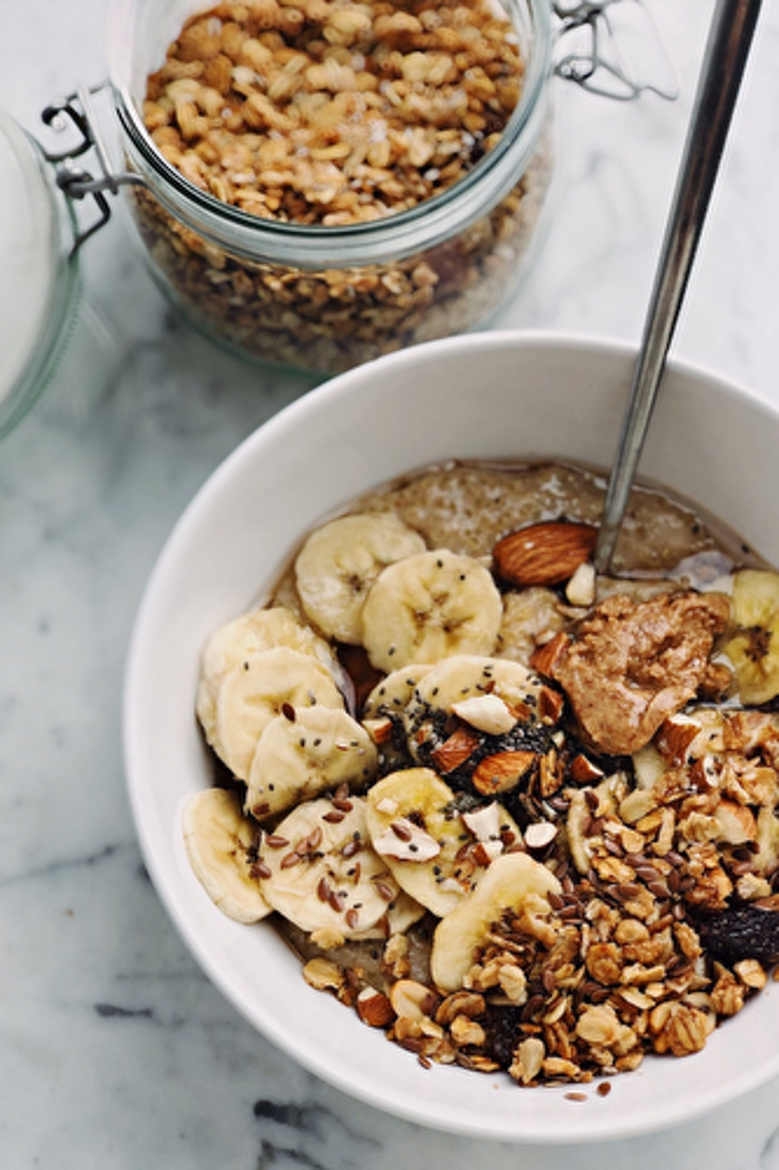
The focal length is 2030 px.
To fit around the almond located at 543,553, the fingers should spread 1.4 centimetres.
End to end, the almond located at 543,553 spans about 2.4 centimetres.
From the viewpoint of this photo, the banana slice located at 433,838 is 44.3 centimetres away.
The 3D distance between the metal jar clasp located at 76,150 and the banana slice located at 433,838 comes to 17.9 centimetres.
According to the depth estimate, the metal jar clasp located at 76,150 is 47.1 centimetres from the camera.
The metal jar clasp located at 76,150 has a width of 2.1 centimetres.
